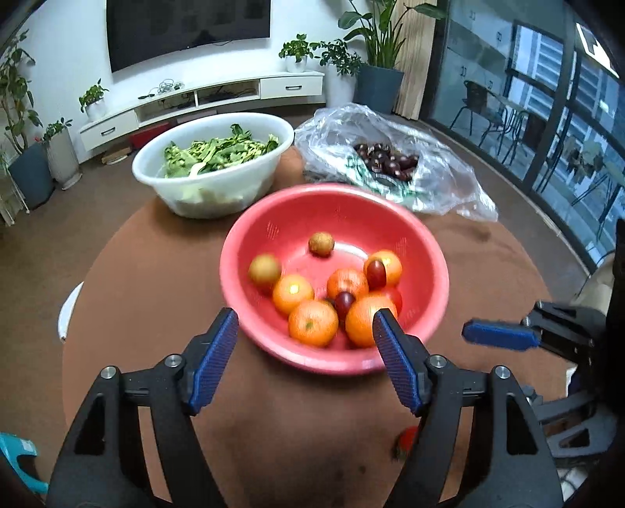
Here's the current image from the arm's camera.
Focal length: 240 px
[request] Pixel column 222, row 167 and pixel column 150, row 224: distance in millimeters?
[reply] About 139 mm.
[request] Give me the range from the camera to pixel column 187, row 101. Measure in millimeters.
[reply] 1557 mm.
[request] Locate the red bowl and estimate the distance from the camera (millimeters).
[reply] column 274, row 218, 249 mm
